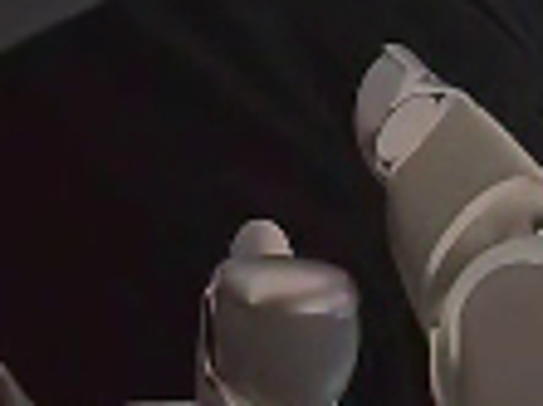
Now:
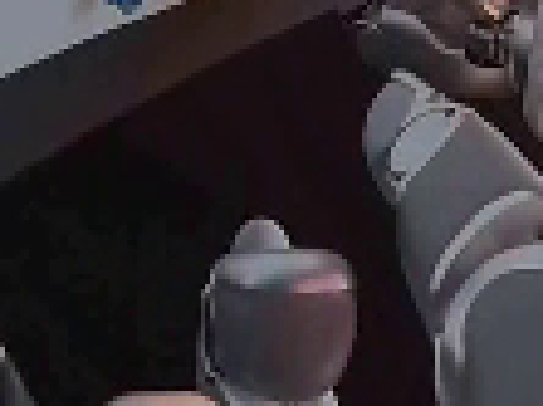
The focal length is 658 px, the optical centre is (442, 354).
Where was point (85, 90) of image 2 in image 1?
out of view
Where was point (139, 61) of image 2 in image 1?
out of view
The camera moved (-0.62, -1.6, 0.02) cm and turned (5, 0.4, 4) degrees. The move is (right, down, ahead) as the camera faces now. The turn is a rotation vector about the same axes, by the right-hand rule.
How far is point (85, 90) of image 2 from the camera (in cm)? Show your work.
Same point in image 1: out of view, so can't triangulate
Depth by eye ≈ 33.2 cm
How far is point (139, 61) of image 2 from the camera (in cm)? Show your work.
Same point in image 1: out of view, so can't triangulate
Depth by eye ≈ 36.6 cm
